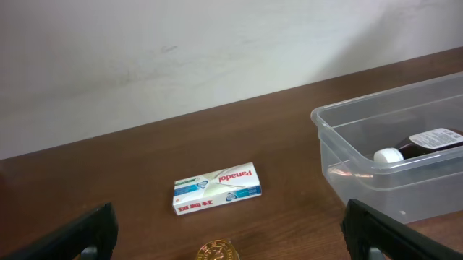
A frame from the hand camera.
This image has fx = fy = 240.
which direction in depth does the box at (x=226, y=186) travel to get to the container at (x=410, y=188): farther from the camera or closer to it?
Closer
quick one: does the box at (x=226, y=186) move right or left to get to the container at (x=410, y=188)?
Right
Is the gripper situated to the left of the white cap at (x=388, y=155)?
Yes
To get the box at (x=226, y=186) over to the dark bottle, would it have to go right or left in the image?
Right
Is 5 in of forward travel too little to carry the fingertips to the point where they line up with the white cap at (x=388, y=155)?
Yes
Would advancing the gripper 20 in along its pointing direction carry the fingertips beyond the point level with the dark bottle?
Yes
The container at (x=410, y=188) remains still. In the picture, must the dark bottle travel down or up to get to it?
Down
